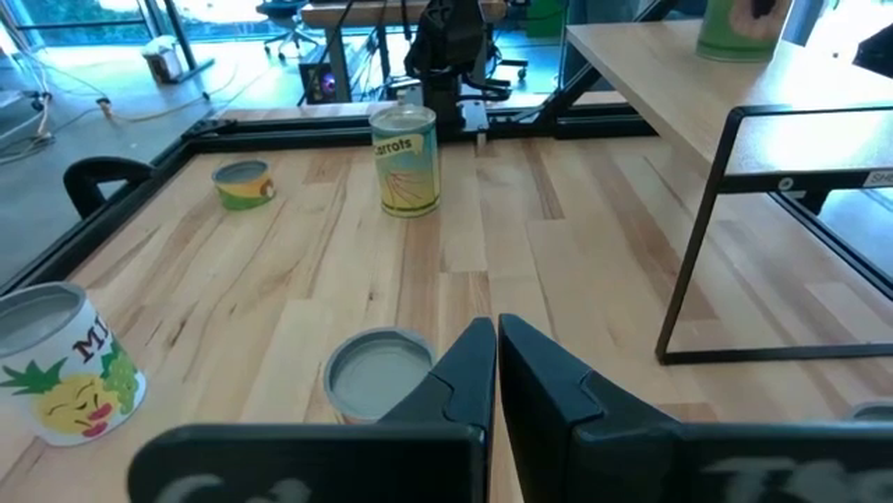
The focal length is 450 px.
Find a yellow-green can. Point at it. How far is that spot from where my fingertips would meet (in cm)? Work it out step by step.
Where the fingertips would meet: at (493, 335), depth ≈ 11.0 cm
Yellow-green can: at (405, 137), depth ≈ 43.6 cm
Ahead = object depth - fingertip depth = 43.6 - 11.0 = 32.6 cm
Right of the fingertips ≈ -5.4 cm
Down from the fingertips ≈ -13.3 cm
Straight-line distance = √(ahead² + right² + down²) = √(32.6² + (-5.4)² + (-13.3)²) = 35.6 cm
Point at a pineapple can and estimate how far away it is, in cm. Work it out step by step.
Pixel: (73, 382)
Edge pixels: (7, 296), (105, 432)
Apparent span = √((105 - 7)² + (432 - 296)²) = 168 px
Physical span ≈ 10.3 cm
Depth = focal length · physical span / apparent span = 450 · 10.3 / 168 = 27.6 cm
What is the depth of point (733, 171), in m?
0.23
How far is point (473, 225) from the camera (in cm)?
46.9
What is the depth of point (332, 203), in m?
0.52
